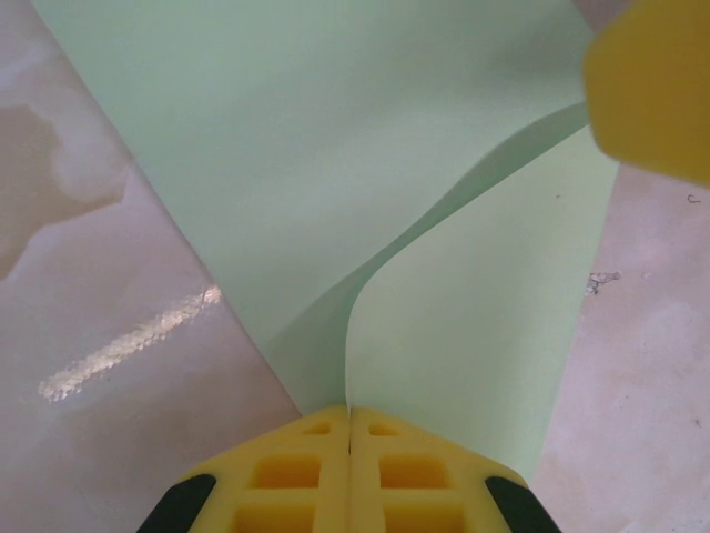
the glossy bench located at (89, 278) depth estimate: 8.6 cm.
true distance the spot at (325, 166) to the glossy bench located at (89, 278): 5.2 cm.
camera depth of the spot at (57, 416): 8.7 cm.
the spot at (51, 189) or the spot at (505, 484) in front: The spot at (505, 484).
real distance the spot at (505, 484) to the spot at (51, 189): 9.5 cm.
